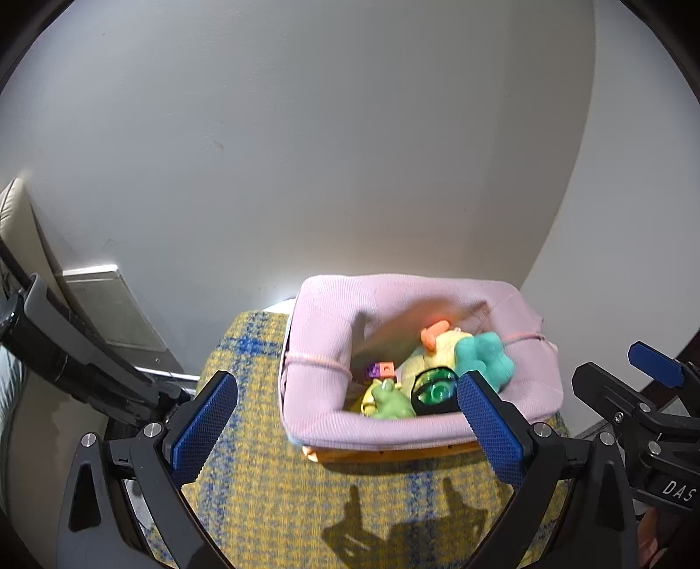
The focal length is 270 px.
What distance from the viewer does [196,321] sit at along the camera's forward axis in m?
0.568

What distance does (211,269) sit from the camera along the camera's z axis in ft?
1.518

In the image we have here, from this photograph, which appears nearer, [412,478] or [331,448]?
[331,448]

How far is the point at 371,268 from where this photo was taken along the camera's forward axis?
47.0cm

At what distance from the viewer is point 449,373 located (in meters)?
0.266

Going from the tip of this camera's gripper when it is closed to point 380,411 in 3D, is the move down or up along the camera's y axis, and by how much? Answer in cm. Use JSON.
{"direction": "down", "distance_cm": 9.2}

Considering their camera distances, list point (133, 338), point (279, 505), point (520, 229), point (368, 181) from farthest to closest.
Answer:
1. point (133, 338)
2. point (520, 229)
3. point (368, 181)
4. point (279, 505)

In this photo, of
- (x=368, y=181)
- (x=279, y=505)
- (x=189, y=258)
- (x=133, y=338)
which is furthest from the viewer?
(x=133, y=338)

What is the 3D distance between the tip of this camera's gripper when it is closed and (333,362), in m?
0.119

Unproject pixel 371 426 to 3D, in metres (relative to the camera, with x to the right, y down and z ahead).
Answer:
(0.020, 0.106, 0.202)

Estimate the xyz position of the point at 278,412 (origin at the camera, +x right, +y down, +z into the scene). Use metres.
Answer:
(-0.095, 0.159, 0.343)

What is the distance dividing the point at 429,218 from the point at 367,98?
0.209 m

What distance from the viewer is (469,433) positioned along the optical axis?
200mm

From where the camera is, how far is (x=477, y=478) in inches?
10.77

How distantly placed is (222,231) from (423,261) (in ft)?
1.144

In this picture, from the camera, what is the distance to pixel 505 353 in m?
0.261

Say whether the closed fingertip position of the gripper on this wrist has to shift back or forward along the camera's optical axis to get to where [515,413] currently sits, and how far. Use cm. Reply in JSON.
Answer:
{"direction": "back", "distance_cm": 5.7}

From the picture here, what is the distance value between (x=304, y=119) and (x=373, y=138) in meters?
0.095

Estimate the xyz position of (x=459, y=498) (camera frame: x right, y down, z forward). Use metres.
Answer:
(0.148, 0.264, 0.256)

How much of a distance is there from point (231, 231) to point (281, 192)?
11.2cm

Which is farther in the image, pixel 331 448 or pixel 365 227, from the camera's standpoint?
pixel 365 227

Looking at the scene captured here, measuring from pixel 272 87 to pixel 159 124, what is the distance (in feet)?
0.595

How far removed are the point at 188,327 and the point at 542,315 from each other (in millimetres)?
807

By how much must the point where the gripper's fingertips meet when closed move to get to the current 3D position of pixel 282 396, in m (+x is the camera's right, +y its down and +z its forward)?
(-0.056, 0.052, 0.091)

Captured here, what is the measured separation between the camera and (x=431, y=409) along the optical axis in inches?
9.82

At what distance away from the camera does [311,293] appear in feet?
1.009

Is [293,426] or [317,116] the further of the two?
[317,116]
